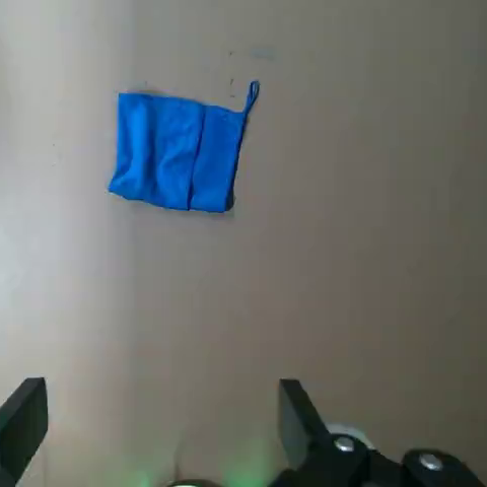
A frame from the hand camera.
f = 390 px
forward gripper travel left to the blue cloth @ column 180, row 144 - 16.1 in
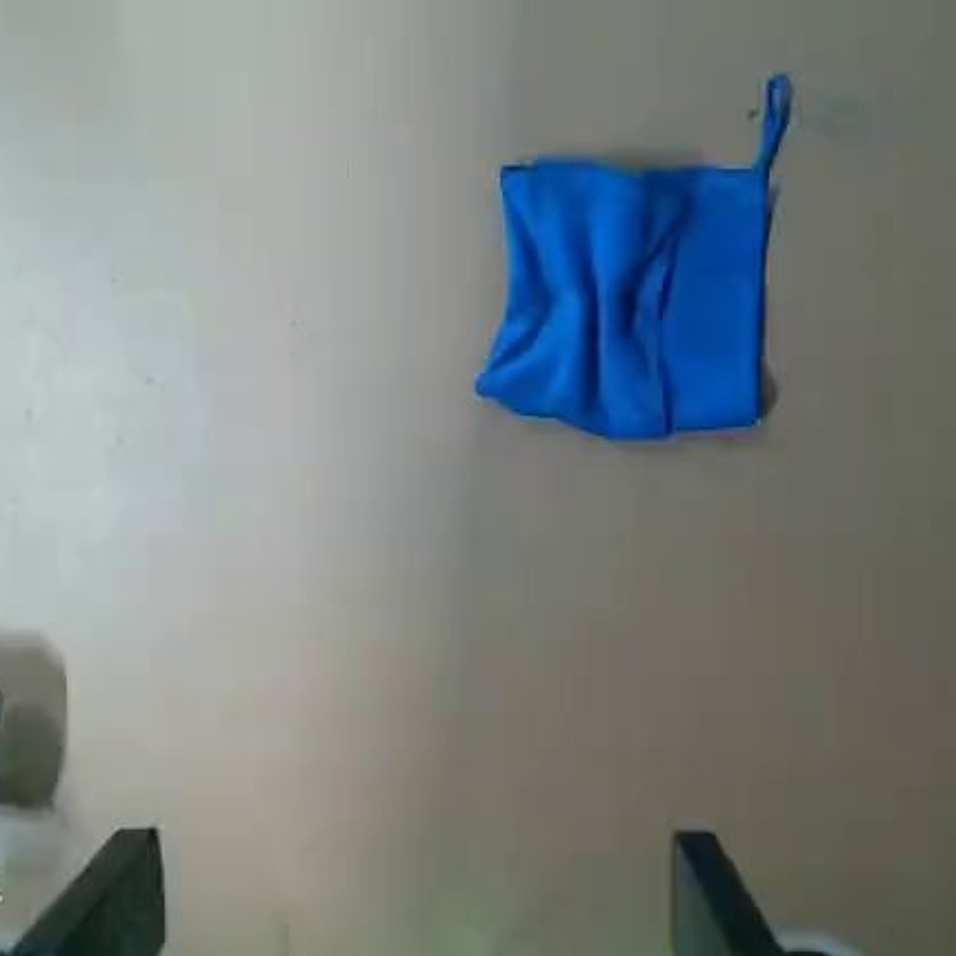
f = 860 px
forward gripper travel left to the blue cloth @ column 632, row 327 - 14.2 in
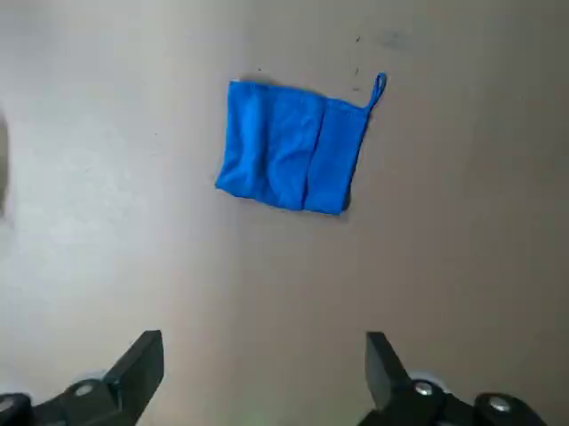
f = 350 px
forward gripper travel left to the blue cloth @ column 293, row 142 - 11.7 in
